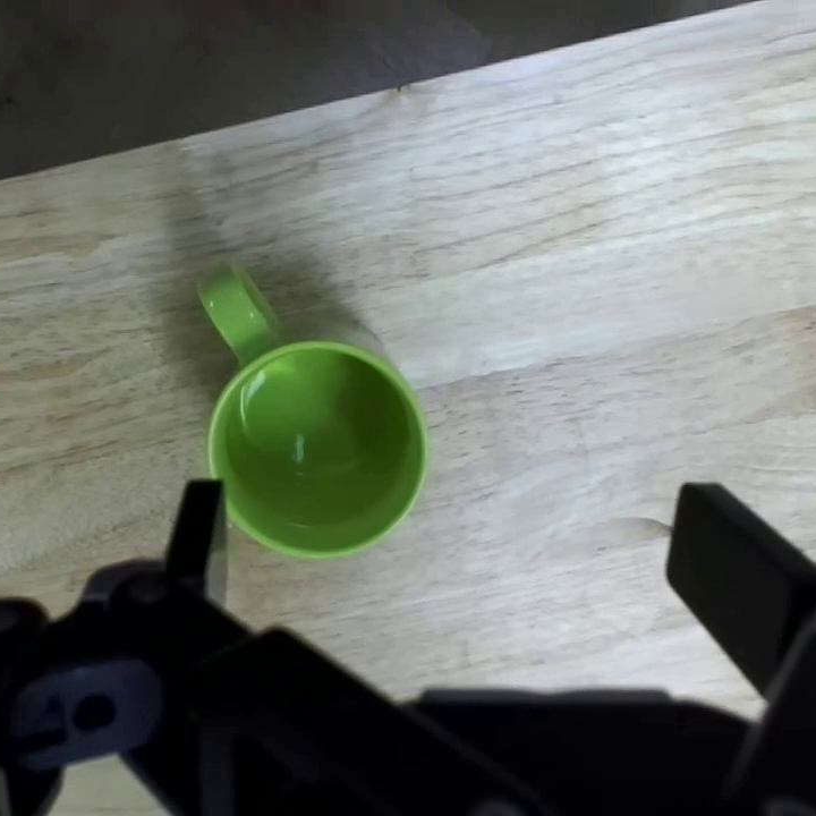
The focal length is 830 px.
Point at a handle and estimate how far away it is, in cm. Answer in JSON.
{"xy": [235, 304], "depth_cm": 32.1}
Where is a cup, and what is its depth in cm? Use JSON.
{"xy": [316, 428], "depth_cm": 39.9}
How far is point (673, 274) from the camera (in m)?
0.392
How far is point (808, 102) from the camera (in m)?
0.373
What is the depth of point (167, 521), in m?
0.424
